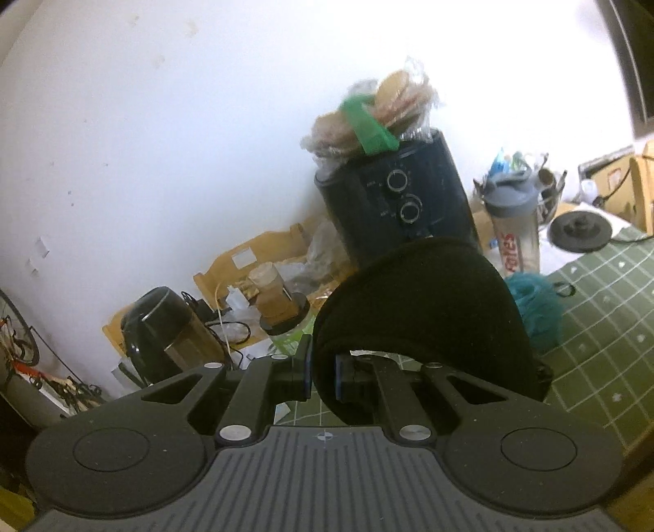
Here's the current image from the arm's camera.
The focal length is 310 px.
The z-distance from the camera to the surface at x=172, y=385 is 2.9in.
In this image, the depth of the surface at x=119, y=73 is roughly 23.9in.
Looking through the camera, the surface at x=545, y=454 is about 1.6in away.
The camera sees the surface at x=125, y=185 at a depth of 31.2in.
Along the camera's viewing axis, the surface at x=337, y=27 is 22.4in out.
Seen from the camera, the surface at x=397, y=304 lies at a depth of 4.5in.
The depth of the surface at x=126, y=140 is 28.3in.
